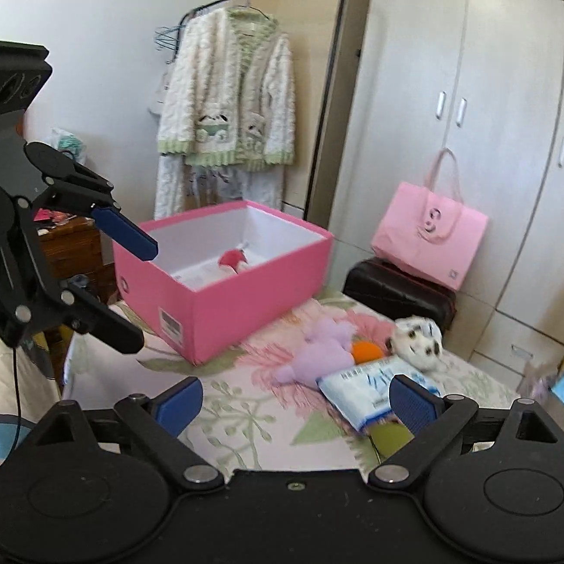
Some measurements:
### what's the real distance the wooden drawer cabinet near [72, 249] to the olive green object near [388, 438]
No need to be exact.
around 1.29 metres

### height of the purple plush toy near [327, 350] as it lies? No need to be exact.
around 0.05 metres

